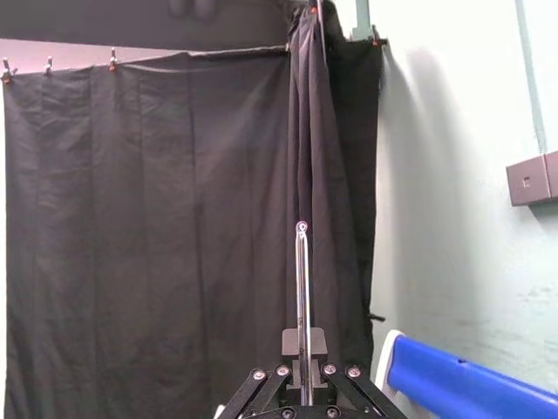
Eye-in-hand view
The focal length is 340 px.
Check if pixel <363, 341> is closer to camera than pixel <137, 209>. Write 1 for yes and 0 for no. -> 1
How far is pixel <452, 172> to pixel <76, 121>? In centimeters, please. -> approximately 131 centimeters
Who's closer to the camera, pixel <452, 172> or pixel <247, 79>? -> pixel <452, 172>
